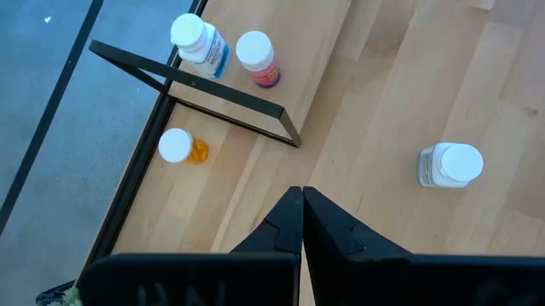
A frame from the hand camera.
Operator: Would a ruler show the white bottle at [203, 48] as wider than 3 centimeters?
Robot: yes
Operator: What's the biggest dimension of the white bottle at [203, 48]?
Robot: 8.5 centimeters
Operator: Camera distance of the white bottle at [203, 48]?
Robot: 31.1 centimeters
